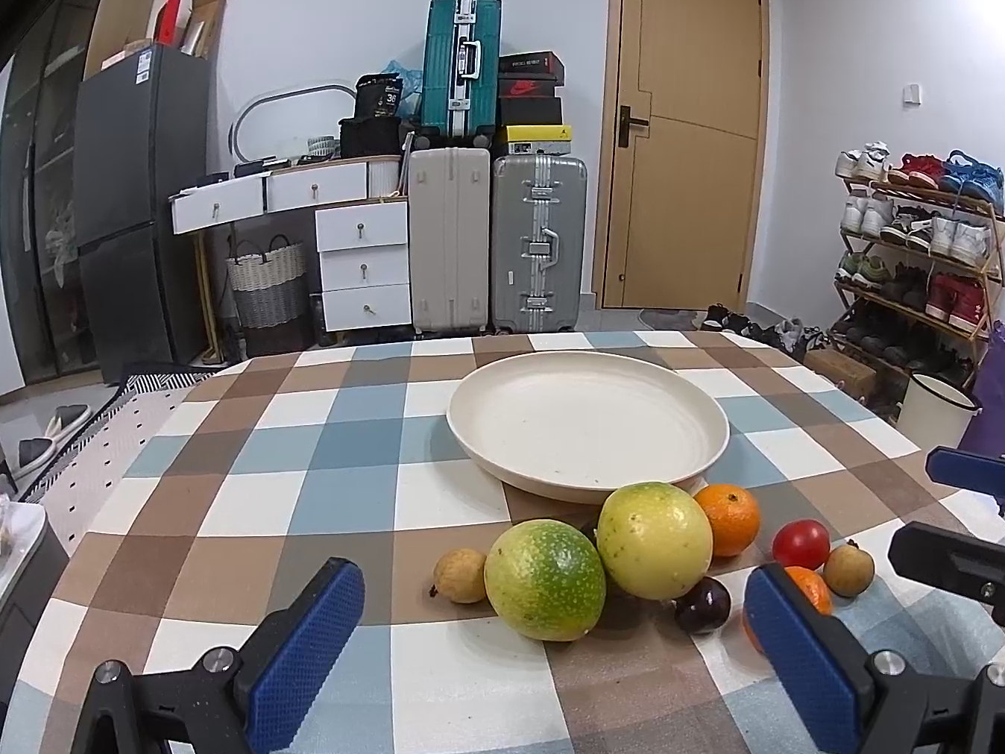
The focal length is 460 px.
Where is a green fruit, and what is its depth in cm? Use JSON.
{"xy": [545, 582], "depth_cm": 18.4}
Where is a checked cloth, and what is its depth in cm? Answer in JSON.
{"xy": [306, 447], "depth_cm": 32.8}
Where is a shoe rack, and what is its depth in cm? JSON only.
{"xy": [918, 261], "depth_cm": 133.2}
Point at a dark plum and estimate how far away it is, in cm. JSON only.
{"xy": [703, 605], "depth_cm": 20.2}
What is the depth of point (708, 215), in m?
2.419
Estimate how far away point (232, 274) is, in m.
1.571
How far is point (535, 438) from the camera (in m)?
0.346
